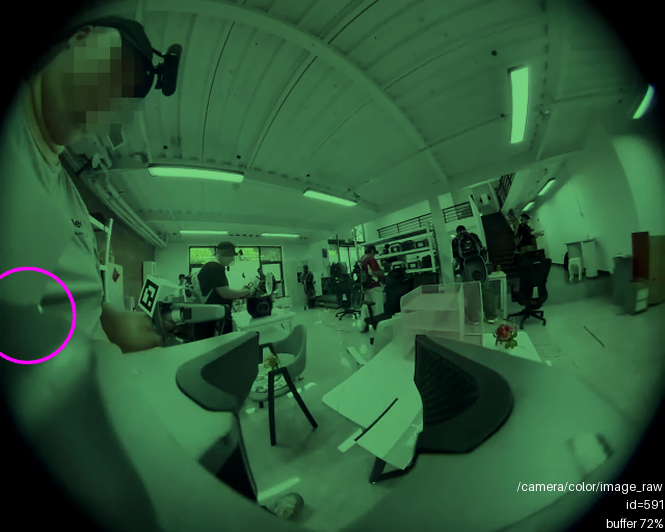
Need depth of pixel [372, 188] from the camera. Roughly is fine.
3.3 m
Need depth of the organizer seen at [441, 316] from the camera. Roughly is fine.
0.5 m
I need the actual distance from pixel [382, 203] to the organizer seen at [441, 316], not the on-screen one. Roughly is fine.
4.1 m
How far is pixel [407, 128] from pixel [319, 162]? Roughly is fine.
1.4 m
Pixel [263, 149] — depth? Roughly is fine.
1.8 m
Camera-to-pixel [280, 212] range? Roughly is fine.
3.9 m
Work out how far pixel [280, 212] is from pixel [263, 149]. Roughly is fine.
2.2 m
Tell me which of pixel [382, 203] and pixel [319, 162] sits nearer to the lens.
Pixel [319, 162]
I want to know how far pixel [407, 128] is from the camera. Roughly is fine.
1.4 m
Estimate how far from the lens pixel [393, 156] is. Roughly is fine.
2.2 m
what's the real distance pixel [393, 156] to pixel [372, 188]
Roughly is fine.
1.1 m
